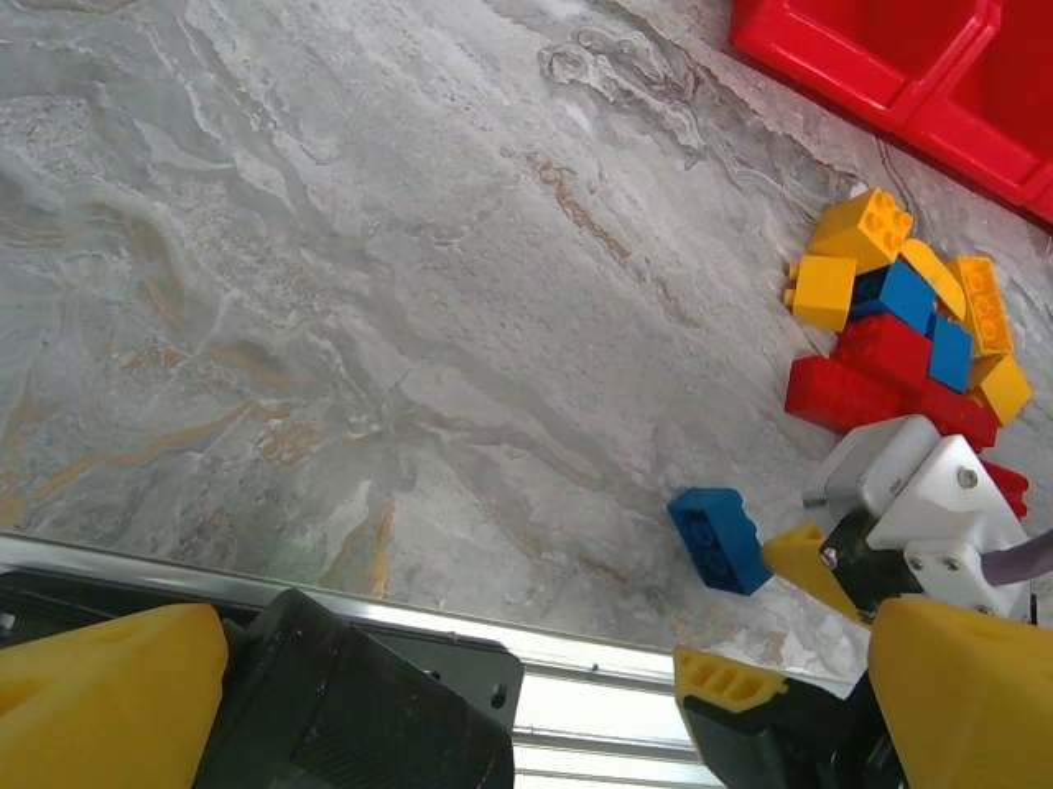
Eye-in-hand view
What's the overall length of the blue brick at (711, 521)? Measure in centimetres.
5.3 centimetres
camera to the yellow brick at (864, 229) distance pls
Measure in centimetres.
35.0 centimetres
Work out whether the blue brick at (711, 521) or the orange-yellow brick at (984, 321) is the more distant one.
the orange-yellow brick
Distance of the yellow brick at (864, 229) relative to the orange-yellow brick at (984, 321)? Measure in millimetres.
127 millimetres
